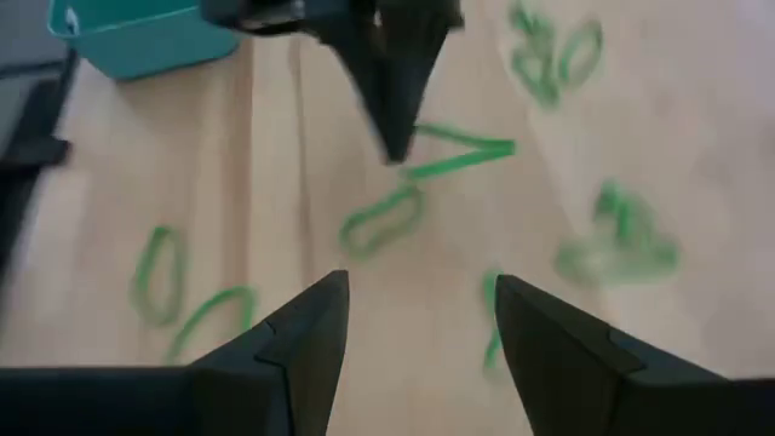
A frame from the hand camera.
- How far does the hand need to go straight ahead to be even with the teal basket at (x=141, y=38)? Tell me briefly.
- 11.0 inches in the pointing direction.
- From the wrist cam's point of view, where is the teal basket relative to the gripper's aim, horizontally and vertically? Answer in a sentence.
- I'd say 9.1 inches left and 3.4 inches up.
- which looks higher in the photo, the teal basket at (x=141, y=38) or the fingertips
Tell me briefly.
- In the photo, the teal basket at (x=141, y=38) appears higher than the fingertips.
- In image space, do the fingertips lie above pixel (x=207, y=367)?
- Yes.
